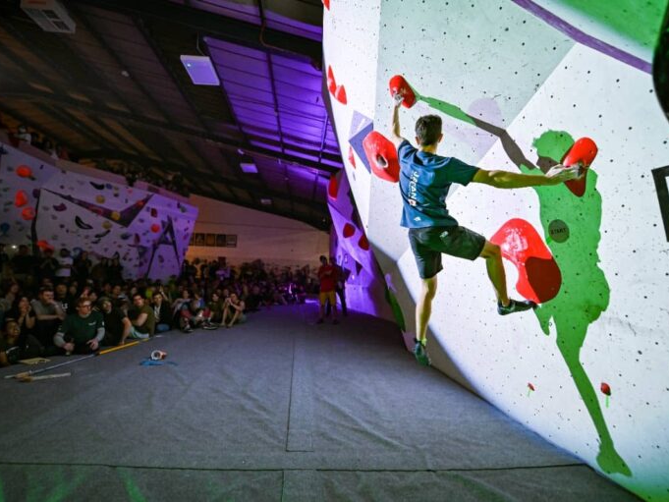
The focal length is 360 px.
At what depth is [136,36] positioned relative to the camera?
5632 mm

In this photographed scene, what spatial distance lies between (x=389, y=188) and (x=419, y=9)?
4.93 ft

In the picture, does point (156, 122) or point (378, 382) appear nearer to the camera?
point (378, 382)

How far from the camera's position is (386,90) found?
2549 millimetres

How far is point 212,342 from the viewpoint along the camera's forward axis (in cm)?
576

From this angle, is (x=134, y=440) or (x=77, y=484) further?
(x=134, y=440)

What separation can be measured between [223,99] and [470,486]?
7587 mm

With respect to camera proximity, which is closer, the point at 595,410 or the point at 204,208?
the point at 595,410

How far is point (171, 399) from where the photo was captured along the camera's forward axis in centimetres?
309

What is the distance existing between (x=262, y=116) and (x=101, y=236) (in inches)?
224

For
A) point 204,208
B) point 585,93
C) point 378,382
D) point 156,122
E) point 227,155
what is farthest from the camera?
point 204,208

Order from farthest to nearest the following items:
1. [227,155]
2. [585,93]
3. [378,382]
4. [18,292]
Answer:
[227,155] > [18,292] > [378,382] > [585,93]

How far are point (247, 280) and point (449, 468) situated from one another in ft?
37.5

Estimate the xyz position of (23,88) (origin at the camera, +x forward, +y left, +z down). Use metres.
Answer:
(8.27, 7.42, -3.86)

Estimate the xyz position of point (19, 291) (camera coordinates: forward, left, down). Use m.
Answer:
(5.19, 4.72, 0.60)

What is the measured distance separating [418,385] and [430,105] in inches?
107

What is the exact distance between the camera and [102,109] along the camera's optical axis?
29.9 feet

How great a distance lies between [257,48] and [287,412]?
4604mm

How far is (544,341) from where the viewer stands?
2.31 metres

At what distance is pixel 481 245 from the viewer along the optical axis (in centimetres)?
185

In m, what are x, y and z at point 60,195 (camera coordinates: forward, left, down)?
(8.35, 6.57, -1.34)

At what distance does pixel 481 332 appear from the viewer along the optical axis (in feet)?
9.62

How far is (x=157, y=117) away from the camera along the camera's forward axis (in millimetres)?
9235
